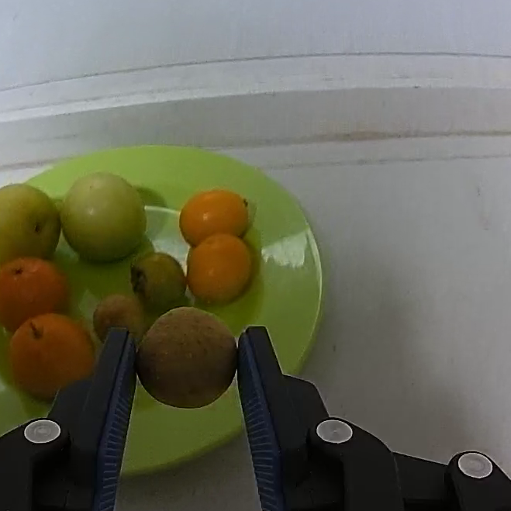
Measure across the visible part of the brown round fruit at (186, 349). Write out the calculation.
Real size ≈ 2.5 cm
Endpoints: (186, 307), (186, 407)
Apparent size = 407 - 307 = 100 px
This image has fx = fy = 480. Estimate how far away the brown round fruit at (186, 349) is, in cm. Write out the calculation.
Distance = focal length · real size / apparent size = 480 · 2.5 / 100 = 12.0 cm
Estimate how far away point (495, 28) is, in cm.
28.7
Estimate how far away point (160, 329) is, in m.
0.116
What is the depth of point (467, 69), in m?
0.309
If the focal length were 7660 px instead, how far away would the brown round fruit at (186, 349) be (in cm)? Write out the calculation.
Distance = focal length · real size / apparent size = 7660 · 2.5 / 100 = 191.5 cm
